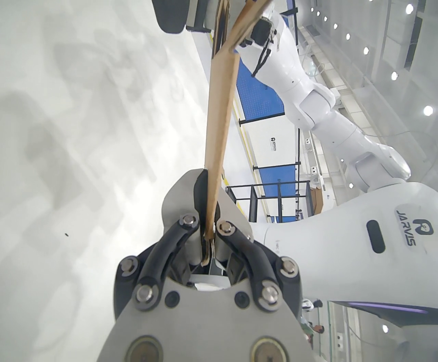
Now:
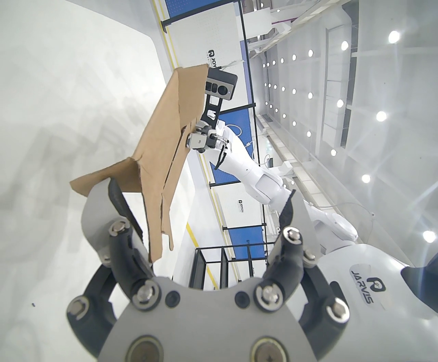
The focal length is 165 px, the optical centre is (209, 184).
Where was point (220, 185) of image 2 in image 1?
[251, 121]
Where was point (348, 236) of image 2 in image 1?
[400, 173]
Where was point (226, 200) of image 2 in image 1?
[258, 138]
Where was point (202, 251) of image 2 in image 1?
[232, 189]
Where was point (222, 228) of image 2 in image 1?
[252, 167]
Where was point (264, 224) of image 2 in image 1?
[298, 163]
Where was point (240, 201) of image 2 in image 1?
[273, 138]
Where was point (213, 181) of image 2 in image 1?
[242, 117]
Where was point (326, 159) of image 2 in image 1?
[384, 85]
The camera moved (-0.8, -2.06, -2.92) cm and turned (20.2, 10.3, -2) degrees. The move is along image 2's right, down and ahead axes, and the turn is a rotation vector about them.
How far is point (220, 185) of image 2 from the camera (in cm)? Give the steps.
Match in image 1: (251, 121)
Lens distortion: small
Corrected for the turn = (251, 121) rotated by (-20.2, -10.3, 2) degrees = (220, 184)
Parallax in y = 184 - 185 = -1 px, too small to triangulate
Estimated depth: about 363.2 cm
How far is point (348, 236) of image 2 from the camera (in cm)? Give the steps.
Match in image 1: (400, 173)
Lens distortion: too large to triangulate
Estimated depth: about 47.1 cm
